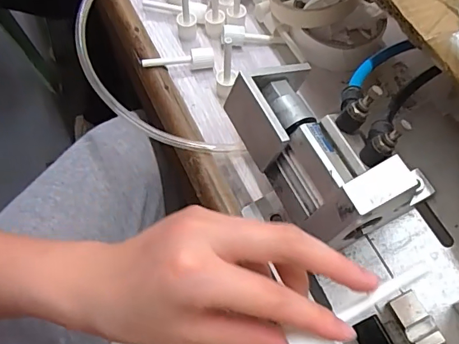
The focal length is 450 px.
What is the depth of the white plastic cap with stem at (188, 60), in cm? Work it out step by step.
Edge pixels: (141, 60), (214, 59)
Physical size ≈ 6.7 cm
Apparent size = √((214 - 141)² + (60 - 59)²) = 73 px
Depth = focal length · physical size / apparent size = 450 · 6.7 / 73 = 41.3 cm
